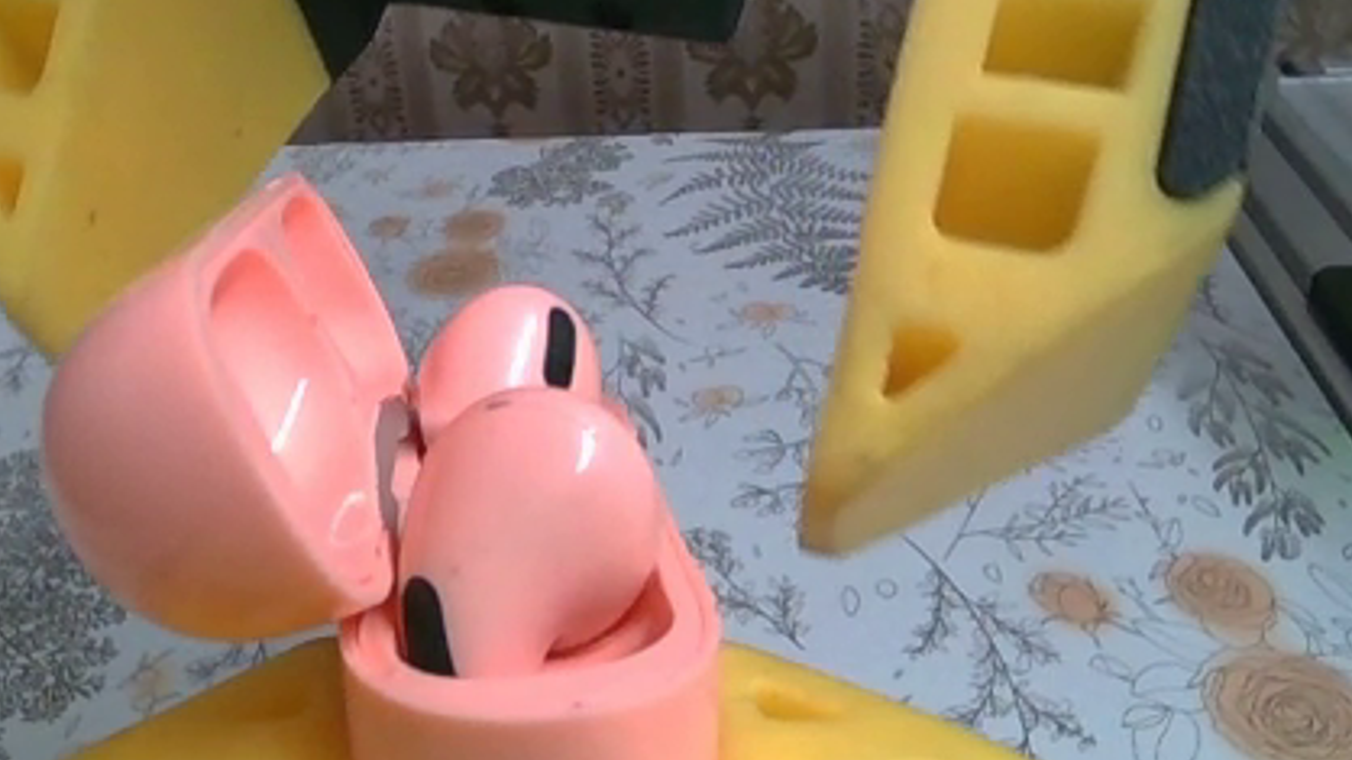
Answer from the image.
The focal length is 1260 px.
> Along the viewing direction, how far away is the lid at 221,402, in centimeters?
5.9cm
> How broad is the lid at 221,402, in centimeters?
2.0cm
